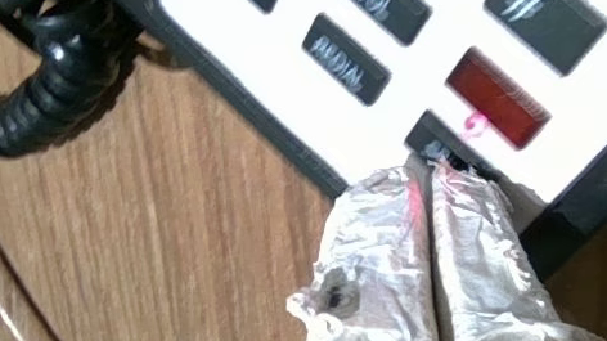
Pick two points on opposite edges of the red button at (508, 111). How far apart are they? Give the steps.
Real size ≈ 1.5 cm
Edge pixels: (458, 66), (536, 136)
Size in the image = √((536 − 458)² + (136 − 66)²) = 105 px
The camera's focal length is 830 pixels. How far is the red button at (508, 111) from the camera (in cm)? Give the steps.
Depth = focal length × real size / size in the image = 830 × 1.5 / 105 = 11.9 cm
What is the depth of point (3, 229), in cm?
23.9
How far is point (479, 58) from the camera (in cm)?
11.4
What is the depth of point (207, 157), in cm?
18.9
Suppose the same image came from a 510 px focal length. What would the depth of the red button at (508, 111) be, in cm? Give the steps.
Depth = focal length × real size / size in the image = 510 × 1.5 / 105 = 7.3 cm
